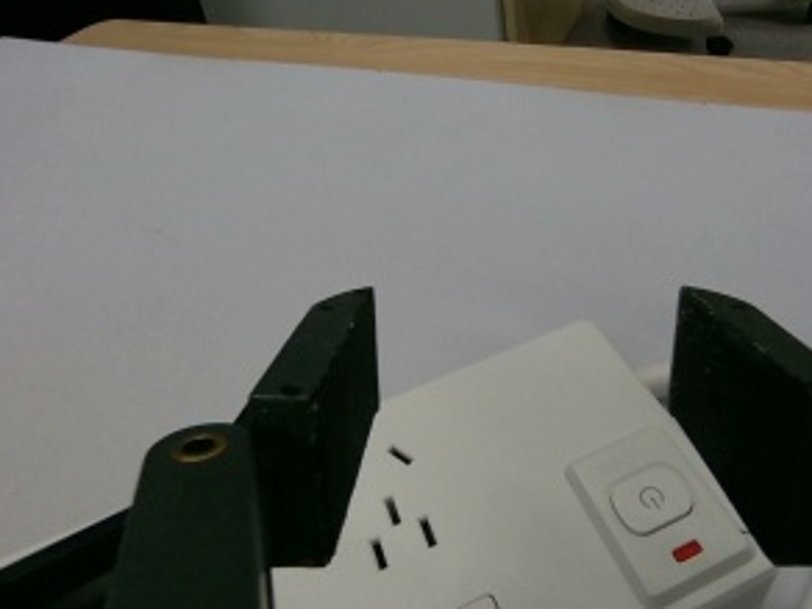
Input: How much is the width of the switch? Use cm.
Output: Side to side, the width of the switch is about 1.8 cm.
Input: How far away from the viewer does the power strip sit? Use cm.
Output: The camera sees the power strip at a depth of 14.7 cm.
